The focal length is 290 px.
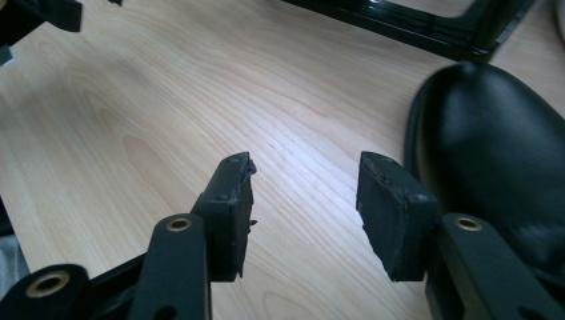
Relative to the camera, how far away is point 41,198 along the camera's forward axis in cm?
27.3

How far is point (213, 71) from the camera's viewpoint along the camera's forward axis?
0.978 feet

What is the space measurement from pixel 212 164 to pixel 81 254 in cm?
12.7

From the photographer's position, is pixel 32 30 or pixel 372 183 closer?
pixel 372 183

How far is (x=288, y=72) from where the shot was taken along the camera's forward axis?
27.2 cm

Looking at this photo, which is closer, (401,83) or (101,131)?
(401,83)

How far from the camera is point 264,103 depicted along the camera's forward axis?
0.857ft

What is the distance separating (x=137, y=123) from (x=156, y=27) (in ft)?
0.492

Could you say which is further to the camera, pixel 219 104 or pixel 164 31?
pixel 164 31

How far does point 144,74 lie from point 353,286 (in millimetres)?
300

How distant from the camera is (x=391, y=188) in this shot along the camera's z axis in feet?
0.254

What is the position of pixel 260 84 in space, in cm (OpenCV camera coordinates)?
(-2.0, -7.1, 27.3)

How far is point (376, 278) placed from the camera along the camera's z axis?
17.5cm

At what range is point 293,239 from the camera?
0.198 m

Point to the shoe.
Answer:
(492, 134)

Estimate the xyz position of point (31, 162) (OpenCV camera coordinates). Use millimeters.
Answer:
(-262, 2, 300)

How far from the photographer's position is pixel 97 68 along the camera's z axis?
350mm

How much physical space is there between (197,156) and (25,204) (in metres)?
0.179
